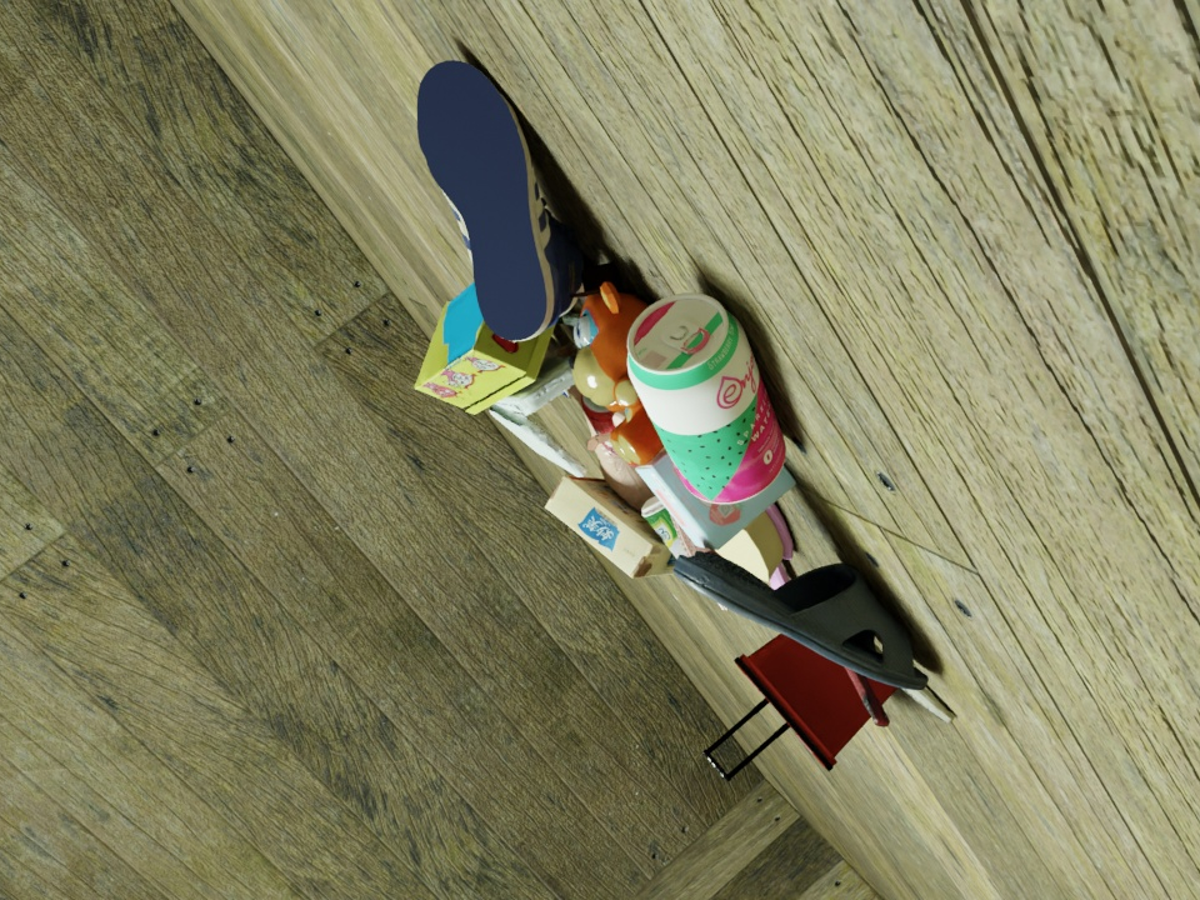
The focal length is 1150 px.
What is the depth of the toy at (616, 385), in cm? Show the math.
Edge pixels: (605, 280), (626, 464)
Actual size ≈ 16.1 cm
Size in pixels = √((626 − 605)² + (464 − 280)²) = 185 px
Depth = focal length × actual size ÷ size in pixels = 1150 × 16.1 ÷ 185 = 100.1 cm
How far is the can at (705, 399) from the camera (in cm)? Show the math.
Edge pixels: (659, 300), (756, 495)
Actual size ≈ 16.4 cm
Size in pixels = √((756 − 659)² + (495 − 300)²) = 218 px
Depth = focal length × actual size ÷ size in pixels = 1150 × 16.4 ÷ 218 = 86.5 cm
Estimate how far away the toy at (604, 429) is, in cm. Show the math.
Edge pixels: (581, 349), (632, 508)
Actual size ≈ 21.3 cm
Size in pixels = √((632 − 581)² + (508 − 349)²) = 167 px
Depth = focal length × actual size ÷ size in pixels = 1150 × 21.3 ÷ 167 = 146.7 cm
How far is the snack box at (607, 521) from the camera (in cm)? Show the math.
Edge pixels: (559, 482), (669, 571)
Actual size ≈ 18.7 cm
Size in pixels = √((669 − 559)² + (571 − 482)²) = 141 px
Depth = focal length × actual size ÷ size in pixels = 1150 × 18.7 ÷ 141 = 152.5 cm
